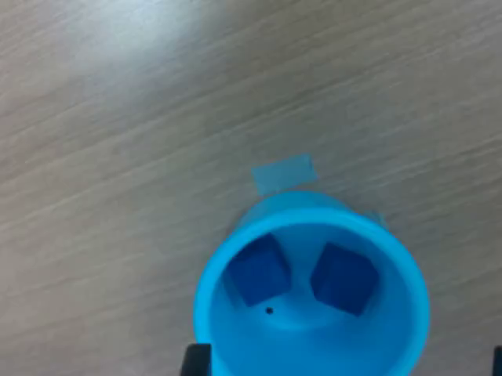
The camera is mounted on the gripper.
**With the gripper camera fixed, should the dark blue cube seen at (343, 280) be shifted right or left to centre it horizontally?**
left

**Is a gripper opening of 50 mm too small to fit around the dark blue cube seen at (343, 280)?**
no

